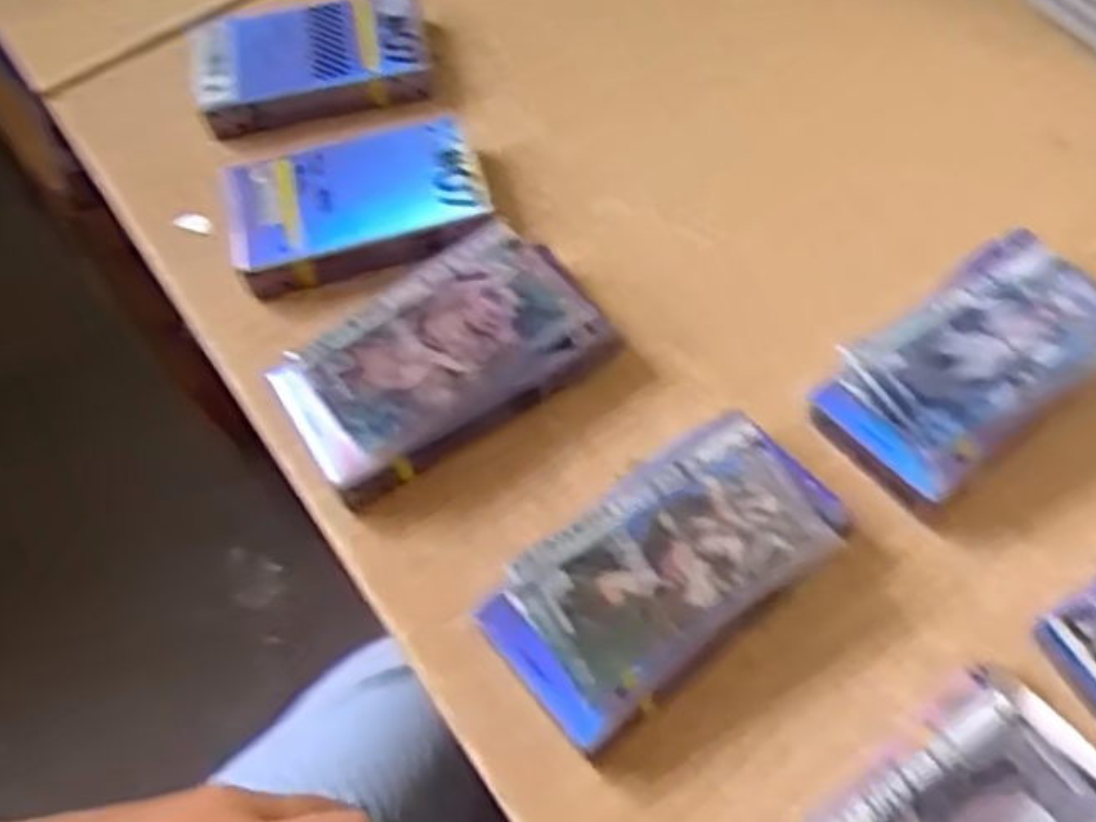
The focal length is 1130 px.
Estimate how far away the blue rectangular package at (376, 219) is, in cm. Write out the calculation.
Opposite edges: (227, 238), (484, 173)
Actual size ≈ 11.7 cm
Size in pixels = √((484 − 227)² + (238 − 173)²) = 265 px
Distance from the camera = focal length × actual size ÷ size in pixels = 1130 × 11.7 ÷ 265 = 49.9 cm
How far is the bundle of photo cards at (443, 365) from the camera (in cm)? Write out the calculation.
Opposite edges: (300, 439), (572, 276)
Actual size ≈ 12.4 cm
Size in pixels = √((572 − 300)² + (439 − 276)²) = 317 px
Distance from the camera = focal length × actual size ÷ size in pixels = 1130 × 12.4 ÷ 317 = 44.2 cm
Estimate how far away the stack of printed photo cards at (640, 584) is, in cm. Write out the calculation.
Opposite edges: (522, 687), (792, 457)
Actual size ≈ 12.2 cm
Size in pixels = √((792 − 522)² + (687 − 457)²) = 355 px
Distance from the camera = focal length × actual size ÷ size in pixels = 1130 × 12.2 ÷ 355 = 38.8 cm
